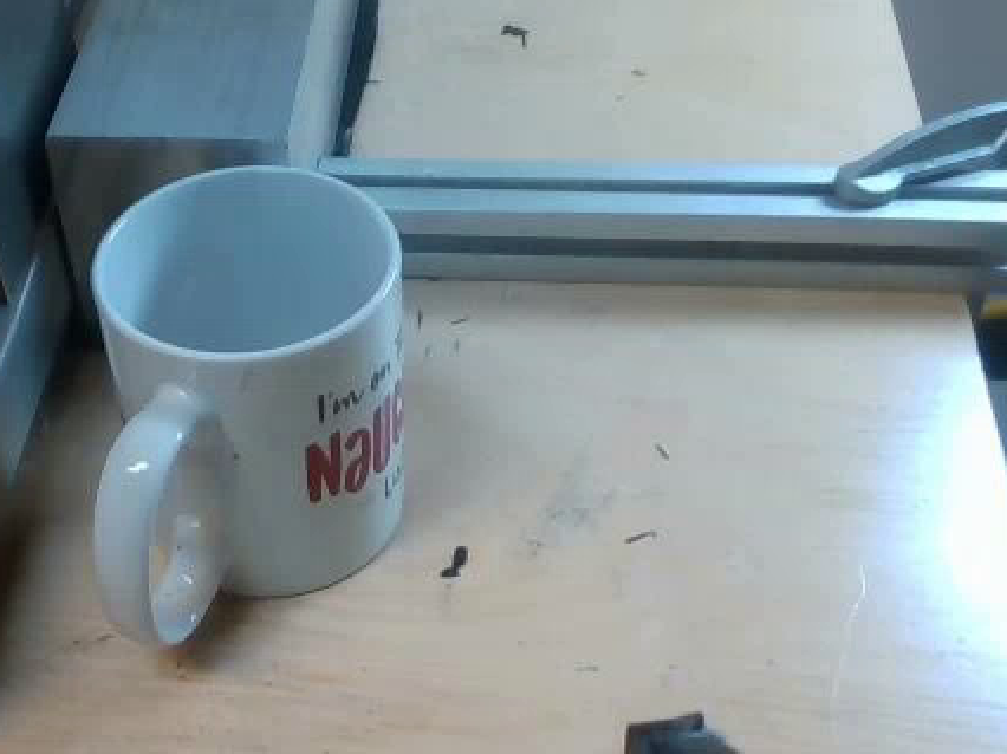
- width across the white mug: 3 inches.
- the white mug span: 5 inches.
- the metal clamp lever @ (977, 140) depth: 19 inches.
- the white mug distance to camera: 17 inches.
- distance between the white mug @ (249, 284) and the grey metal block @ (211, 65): 4 inches.
